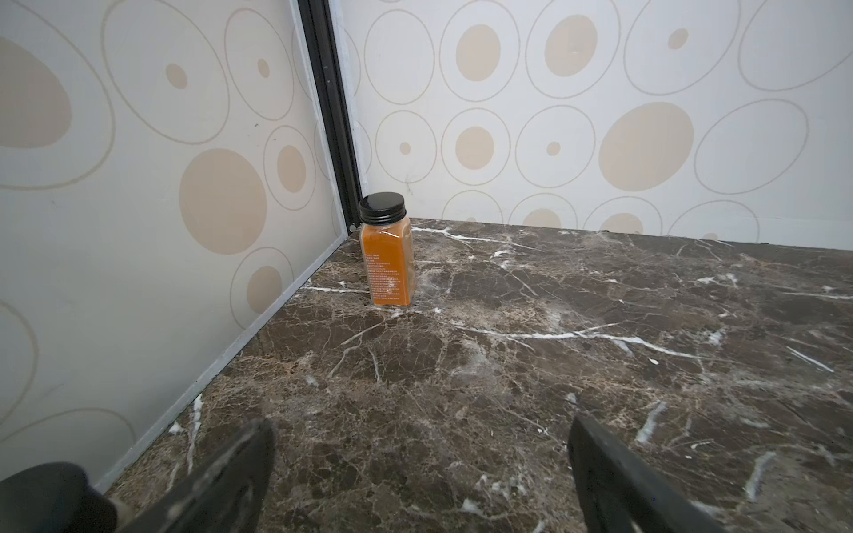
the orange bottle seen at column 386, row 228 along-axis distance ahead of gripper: 20 centimetres
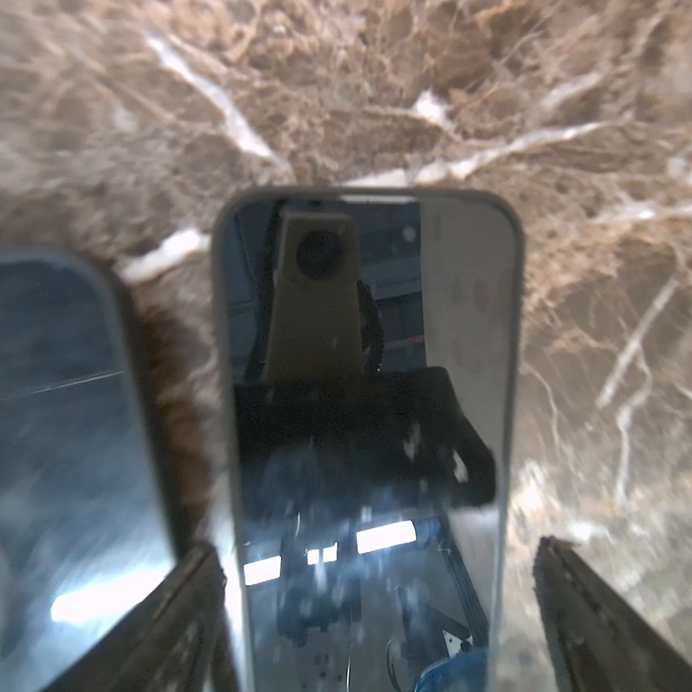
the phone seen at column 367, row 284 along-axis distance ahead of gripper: 4 centimetres
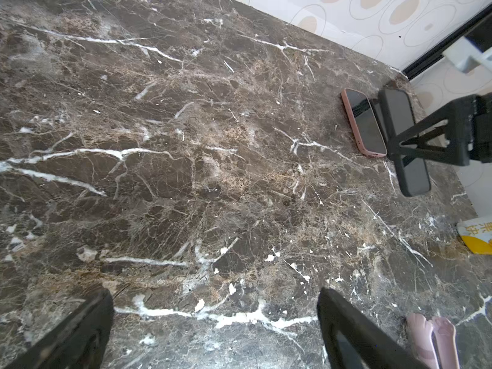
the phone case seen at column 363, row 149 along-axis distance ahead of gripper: 32 centimetres
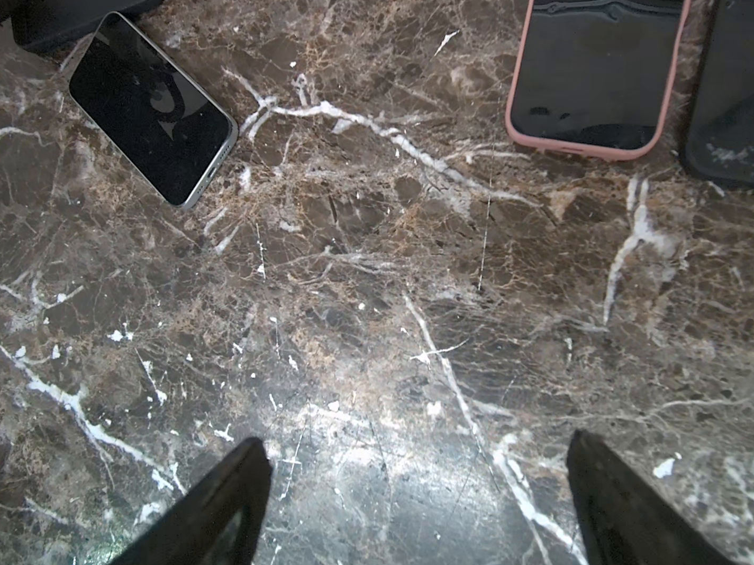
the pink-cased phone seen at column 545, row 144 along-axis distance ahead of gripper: 12 centimetres
